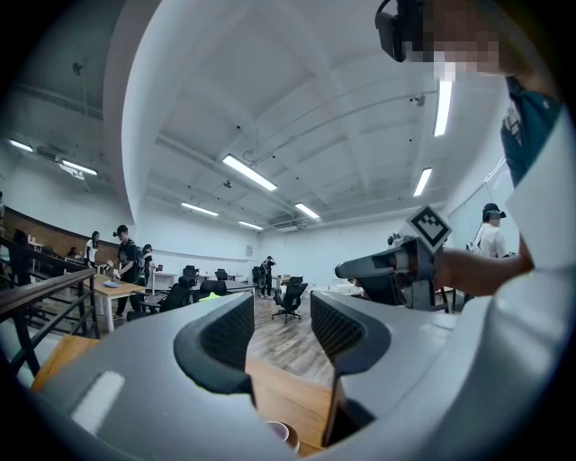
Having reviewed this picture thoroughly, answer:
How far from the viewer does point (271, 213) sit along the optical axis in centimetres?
586.2

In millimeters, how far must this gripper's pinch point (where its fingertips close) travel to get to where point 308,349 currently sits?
2300

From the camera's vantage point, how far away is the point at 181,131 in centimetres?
193.6

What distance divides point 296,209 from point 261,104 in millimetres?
3825

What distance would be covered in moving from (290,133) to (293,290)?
3272mm

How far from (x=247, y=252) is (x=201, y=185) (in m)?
3.854

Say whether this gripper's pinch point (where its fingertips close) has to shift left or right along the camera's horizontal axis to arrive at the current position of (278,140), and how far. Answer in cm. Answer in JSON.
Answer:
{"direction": "left", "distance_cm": 12.4}

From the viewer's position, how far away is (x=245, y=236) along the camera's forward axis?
6.606 meters

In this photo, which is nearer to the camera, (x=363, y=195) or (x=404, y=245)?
(x=404, y=245)

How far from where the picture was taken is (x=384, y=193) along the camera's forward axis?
13.152 feet

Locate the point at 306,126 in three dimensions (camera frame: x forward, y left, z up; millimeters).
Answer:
(2258, -435, 1986)

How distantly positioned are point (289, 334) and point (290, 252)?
13.285 ft

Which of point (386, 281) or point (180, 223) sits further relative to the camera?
point (180, 223)

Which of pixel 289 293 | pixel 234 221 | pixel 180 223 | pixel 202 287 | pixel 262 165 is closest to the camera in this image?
pixel 202 287

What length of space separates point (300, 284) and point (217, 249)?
426.9 cm

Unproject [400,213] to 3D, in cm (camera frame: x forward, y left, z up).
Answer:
(374.3, -395.3, 49.2)

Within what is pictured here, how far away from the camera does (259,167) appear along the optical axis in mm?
3320

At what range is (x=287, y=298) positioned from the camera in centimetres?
277.6

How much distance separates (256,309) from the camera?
3497mm

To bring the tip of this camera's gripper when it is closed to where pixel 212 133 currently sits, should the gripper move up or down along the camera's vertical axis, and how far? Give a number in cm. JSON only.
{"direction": "up", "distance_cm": 192.8}

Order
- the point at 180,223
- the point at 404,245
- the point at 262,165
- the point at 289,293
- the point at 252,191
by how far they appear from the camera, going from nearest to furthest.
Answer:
the point at 404,245 → the point at 289,293 → the point at 262,165 → the point at 252,191 → the point at 180,223

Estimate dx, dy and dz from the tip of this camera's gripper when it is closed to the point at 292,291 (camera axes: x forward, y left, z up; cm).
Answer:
(265.3, -18.3, -130.7)

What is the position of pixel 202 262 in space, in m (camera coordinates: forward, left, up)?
(4.962, 3.303, -1.394)

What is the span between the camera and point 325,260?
505.3 centimetres

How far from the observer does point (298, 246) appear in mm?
5924

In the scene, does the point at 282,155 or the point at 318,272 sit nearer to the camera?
the point at 282,155

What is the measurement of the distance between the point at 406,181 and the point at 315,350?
17.551 feet
